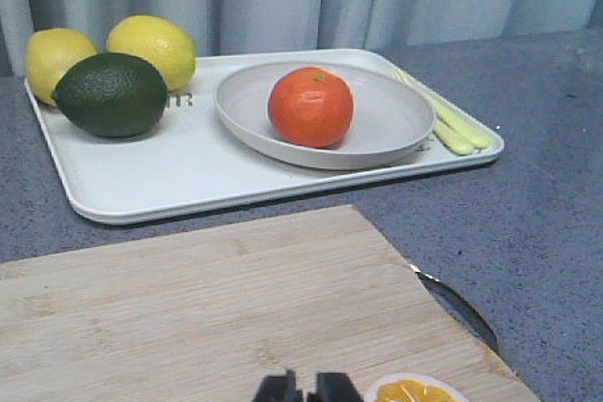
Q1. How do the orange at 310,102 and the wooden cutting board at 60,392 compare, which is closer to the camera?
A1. The wooden cutting board is closer to the camera.

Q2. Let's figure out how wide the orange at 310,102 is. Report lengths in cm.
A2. Just about 7 cm.

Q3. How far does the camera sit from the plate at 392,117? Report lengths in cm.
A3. The plate at 392,117 sits about 63 cm away.

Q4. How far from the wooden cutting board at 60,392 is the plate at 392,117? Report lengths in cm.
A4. The distance is about 43 cm.

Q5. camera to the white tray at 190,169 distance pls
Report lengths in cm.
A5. Approximately 51 cm.

